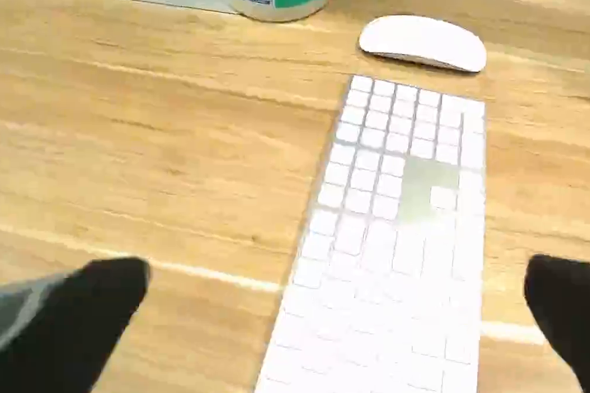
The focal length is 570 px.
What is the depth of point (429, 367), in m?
0.303
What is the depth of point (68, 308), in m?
0.083
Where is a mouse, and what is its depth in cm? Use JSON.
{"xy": [400, 35], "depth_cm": 50.6}
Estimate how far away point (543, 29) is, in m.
0.554
